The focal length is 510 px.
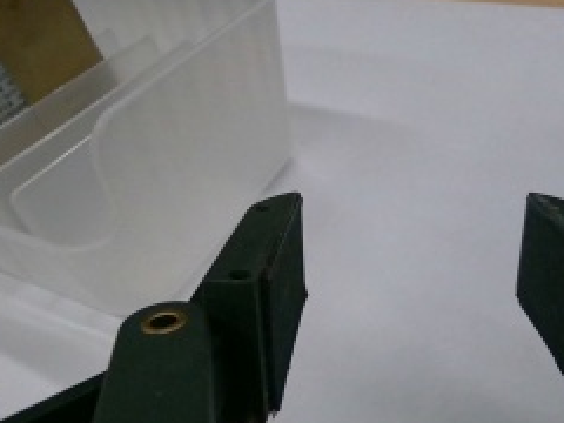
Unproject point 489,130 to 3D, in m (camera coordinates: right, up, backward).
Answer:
(0.118, 0.046, -0.277)

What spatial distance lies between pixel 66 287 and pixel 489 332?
17.3 centimetres

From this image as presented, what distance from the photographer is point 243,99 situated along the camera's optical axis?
23.0 cm

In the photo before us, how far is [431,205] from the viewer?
243 millimetres

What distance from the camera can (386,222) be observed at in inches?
9.49

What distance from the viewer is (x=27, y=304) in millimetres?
252

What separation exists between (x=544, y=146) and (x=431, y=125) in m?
0.065

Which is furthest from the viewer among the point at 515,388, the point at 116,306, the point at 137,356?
the point at 116,306

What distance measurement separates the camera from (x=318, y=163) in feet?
0.940

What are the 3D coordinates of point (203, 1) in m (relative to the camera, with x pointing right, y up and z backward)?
(-0.038, 0.106, -0.268)

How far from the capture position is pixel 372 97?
326mm

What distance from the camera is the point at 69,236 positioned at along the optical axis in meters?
0.203

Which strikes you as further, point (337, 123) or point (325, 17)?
point (325, 17)

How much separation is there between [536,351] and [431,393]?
0.043 metres

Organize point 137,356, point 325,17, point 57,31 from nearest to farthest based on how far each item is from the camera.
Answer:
point 137,356, point 57,31, point 325,17

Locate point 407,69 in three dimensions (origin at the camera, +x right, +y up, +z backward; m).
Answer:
(0.087, 0.099, -0.345)

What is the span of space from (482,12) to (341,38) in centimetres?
11.7

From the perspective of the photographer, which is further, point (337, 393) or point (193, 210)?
point (193, 210)

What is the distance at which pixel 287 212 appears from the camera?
0.095m

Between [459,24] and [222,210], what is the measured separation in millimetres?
261

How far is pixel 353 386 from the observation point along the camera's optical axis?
18.4cm

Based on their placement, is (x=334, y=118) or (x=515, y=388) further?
(x=334, y=118)

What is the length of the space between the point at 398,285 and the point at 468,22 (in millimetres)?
269
